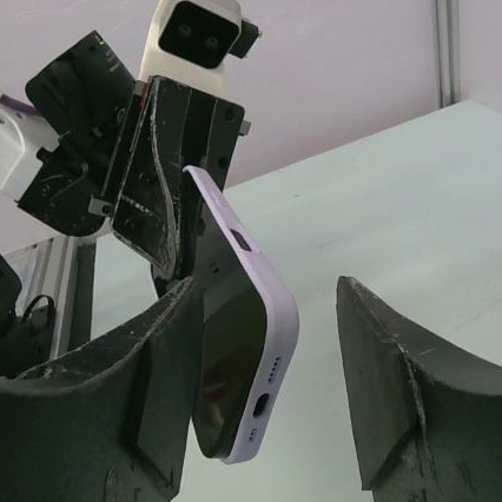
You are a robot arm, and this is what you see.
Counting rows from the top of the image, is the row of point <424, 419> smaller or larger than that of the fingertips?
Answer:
larger
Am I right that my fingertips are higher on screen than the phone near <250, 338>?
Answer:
yes
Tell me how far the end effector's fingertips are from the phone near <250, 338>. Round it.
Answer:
2 centimeters
